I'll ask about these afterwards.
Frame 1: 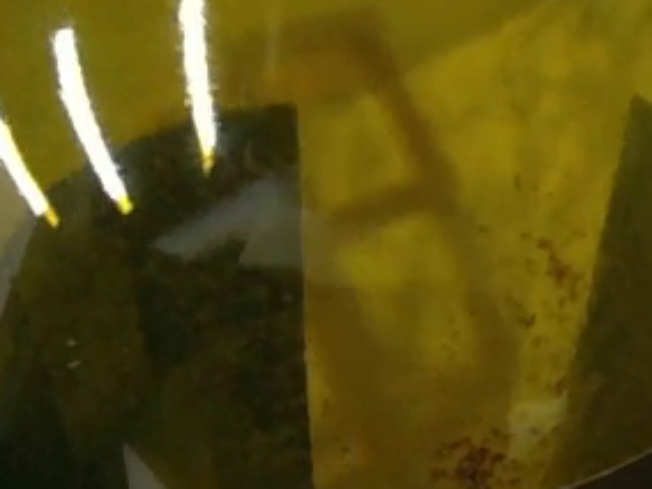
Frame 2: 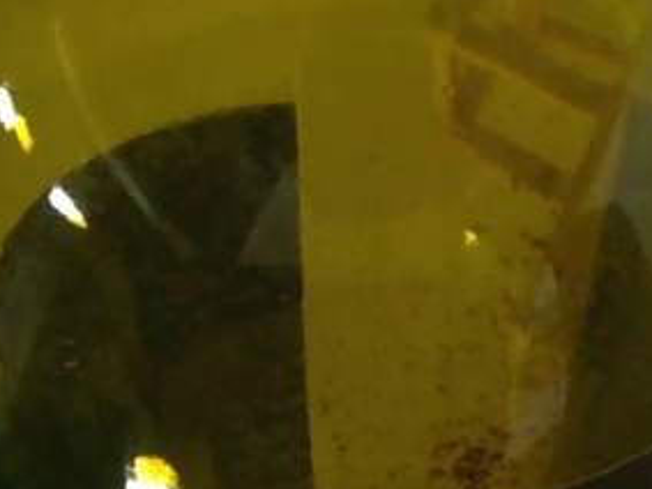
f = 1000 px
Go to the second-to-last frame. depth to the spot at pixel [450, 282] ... 5.5 centimetres
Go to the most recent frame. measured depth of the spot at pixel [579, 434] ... 6.1 centimetres
